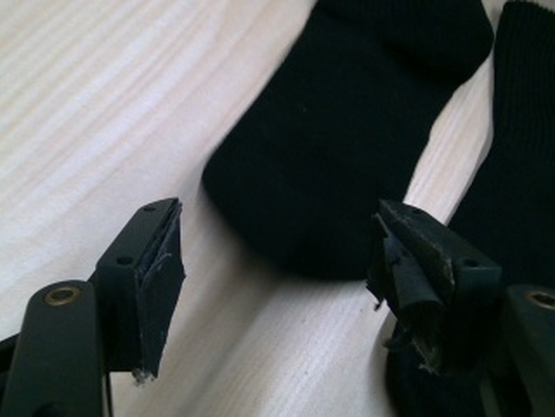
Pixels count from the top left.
Would you say the spot at pixel (417, 238) sits under 7 inches away from the camera?
Yes.
Compute the depth of the spot at pixel (273, 214) in camera coordinates. (Unit: inches) Don't use digits.
Six inches.
Compute the depth of the spot at pixel (240, 370) in camera coordinates. (Unit: inches) Don't use digits.
Six inches.
Would you say the spot at pixel (436, 304) is behind the spot at pixel (4, 191), depth-wise, from the camera's view?
No.
What's the depth to the spot at pixel (63, 19), in inches? Don't use digits.
Seven inches.
